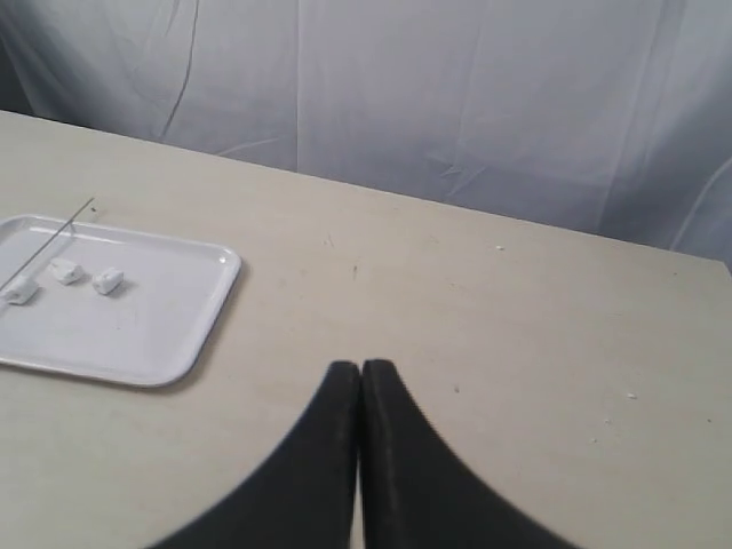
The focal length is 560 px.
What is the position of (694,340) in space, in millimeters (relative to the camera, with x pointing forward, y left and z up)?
(594, -345, -94)

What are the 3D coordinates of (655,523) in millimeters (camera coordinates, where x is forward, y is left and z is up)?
(422, -216, -202)

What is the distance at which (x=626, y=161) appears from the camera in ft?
2.503

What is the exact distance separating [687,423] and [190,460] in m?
0.422

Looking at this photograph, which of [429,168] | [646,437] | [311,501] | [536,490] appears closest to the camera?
[311,501]

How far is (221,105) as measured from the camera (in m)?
0.886

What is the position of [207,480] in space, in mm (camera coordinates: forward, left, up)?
(407, 112, -165)

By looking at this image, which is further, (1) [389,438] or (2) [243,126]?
(2) [243,126]

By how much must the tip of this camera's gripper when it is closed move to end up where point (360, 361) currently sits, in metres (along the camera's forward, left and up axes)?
(0.393, 0.003, -0.070)

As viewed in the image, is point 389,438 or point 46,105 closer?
point 389,438

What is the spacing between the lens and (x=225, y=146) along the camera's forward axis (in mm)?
930

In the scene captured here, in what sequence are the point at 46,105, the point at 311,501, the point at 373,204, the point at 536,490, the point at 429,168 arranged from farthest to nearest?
1. the point at 46,105
2. the point at 429,168
3. the point at 373,204
4. the point at 536,490
5. the point at 311,501

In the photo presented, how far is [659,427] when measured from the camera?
0.496 m

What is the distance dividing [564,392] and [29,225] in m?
0.570

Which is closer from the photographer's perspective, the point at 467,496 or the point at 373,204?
the point at 467,496

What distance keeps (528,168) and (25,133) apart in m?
0.698

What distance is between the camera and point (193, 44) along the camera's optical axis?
83.8 cm

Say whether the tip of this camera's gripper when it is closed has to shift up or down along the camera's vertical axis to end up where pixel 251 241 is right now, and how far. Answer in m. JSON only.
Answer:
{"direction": "up", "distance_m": 0.042}

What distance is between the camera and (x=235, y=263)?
59.4 cm

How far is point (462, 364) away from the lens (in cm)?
52.7

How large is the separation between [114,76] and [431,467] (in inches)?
38.83

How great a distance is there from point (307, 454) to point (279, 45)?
2.604 ft

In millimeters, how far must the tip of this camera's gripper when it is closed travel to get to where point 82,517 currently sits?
348

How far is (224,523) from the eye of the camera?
0.206 feet

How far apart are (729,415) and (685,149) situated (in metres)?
0.366

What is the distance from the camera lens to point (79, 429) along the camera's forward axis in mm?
428

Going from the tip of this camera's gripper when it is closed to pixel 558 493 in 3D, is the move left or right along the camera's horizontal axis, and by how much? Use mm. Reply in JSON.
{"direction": "right", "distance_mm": 148}
